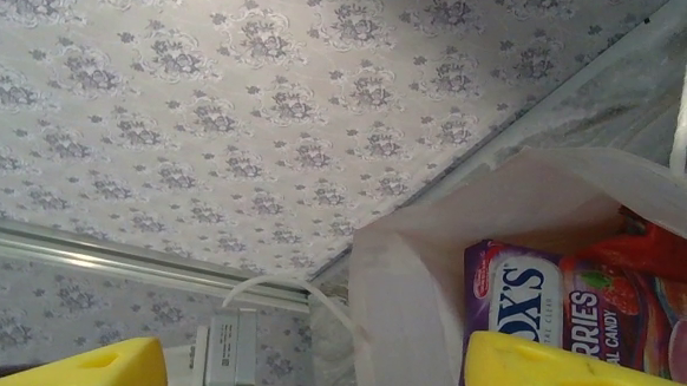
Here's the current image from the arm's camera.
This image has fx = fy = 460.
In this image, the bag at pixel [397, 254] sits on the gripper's right.
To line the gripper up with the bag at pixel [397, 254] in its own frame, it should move 5.4 centimeters right and 9.3 centimeters down.
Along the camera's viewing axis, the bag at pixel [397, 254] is 29.2 centimeters out.
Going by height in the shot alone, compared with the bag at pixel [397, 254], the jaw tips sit lower.
